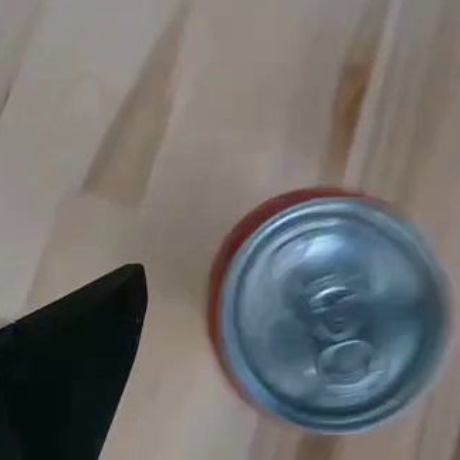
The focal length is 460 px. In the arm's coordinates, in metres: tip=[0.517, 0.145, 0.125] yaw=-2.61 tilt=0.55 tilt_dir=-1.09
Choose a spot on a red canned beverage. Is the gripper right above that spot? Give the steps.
Red canned beverage: pixel (331, 310)
Spot straight below the gripper: (329, 283)
Error right in the image ≈ 0.000 m
Error up in the image ≈ -0.006 m
Image right, in the arm's axes = (cos(yaw), sin(yaw)) = (cos(-2.61), sin(-2.61)) = (-0.862, -0.507)
Image up, in the arm's axes = (-sin(yaw), cos(yaw)) = (0.507, -0.862)
Move = error right · image right + error up · image up = 0.000 · (-0.862, -0.507) + (-0.006) · (0.507, -0.862) = (-0.003, 0.005) m
Target = tip + move = (0.517, 0.145) + (-0.003, 0.005) = (0.514, 0.150) m
Distance to move = √((-0.003)² + 0.005²) = 0.006 m
Lined up (within 0.02 m)? 0.006 < 0.02, so yes
